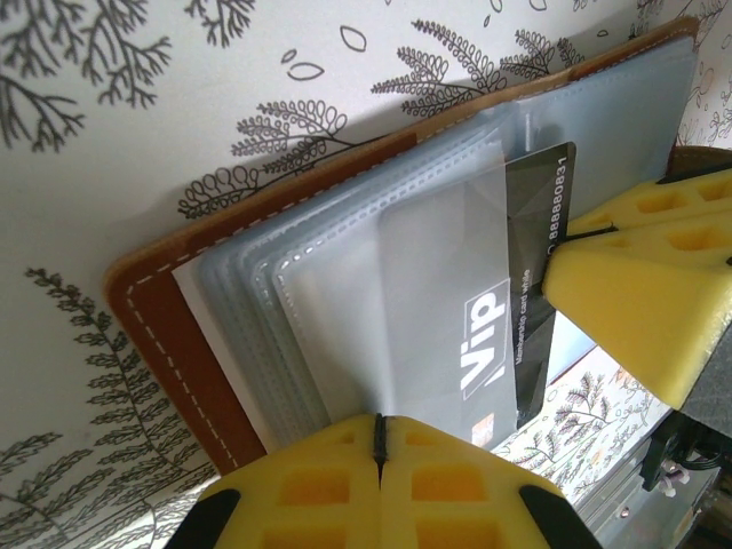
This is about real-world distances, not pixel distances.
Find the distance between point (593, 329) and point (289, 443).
Approx. 7.3 centimeters.
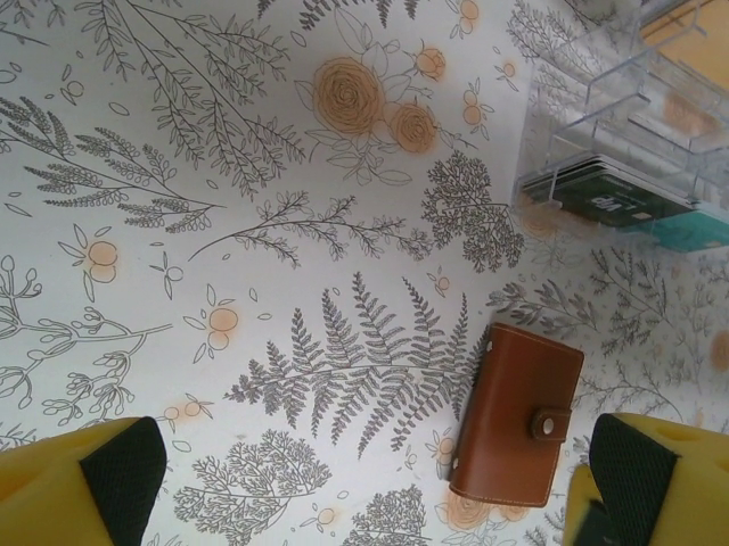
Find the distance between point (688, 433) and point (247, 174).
Approx. 19.1 centimeters.
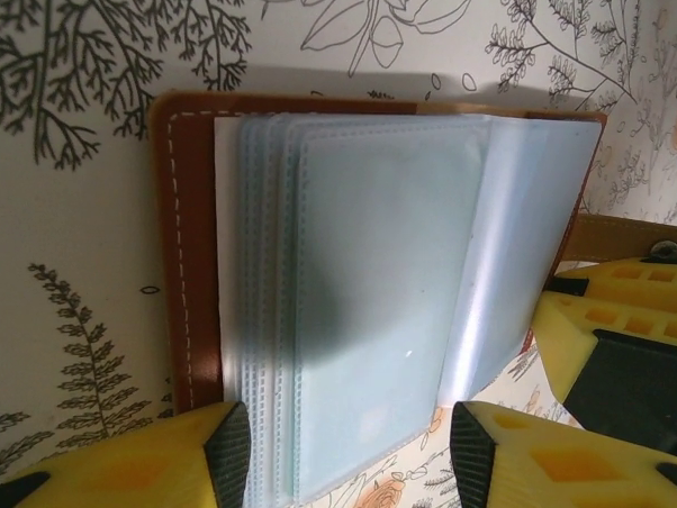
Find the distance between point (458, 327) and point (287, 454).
Approx. 6.3 centimeters.
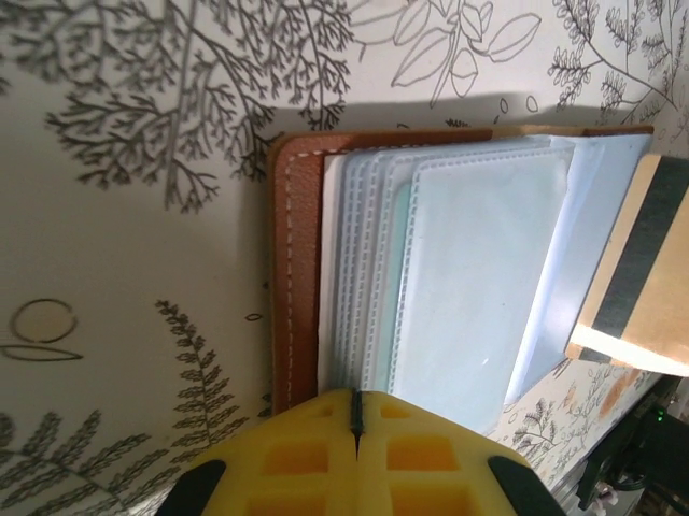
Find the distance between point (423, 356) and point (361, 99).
Approx. 5.9 centimeters.
